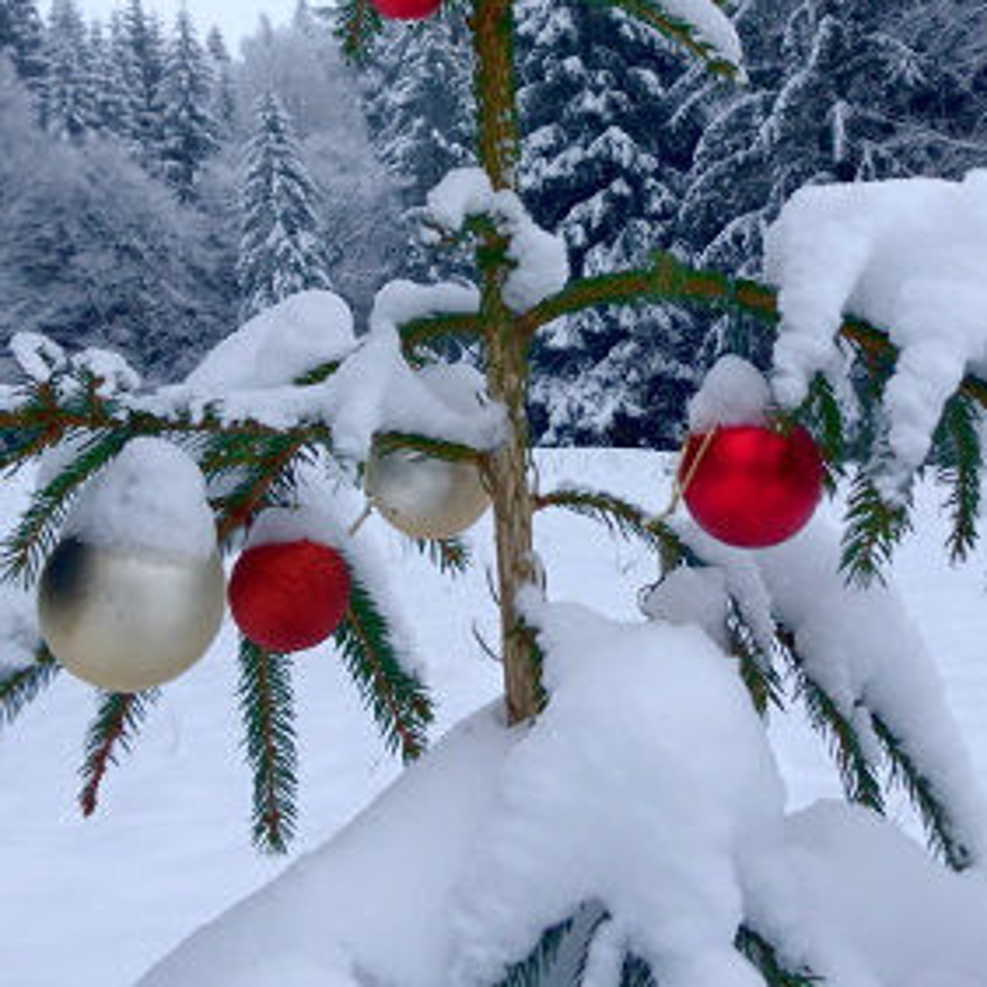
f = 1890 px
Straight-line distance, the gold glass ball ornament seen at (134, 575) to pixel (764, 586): 337 millimeters.
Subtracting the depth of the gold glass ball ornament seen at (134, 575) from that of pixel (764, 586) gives 212 millimeters.
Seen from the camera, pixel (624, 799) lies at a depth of 745 millimeters.
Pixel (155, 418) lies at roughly 758 millimeters from the camera.
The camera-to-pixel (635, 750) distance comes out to 751 millimeters.
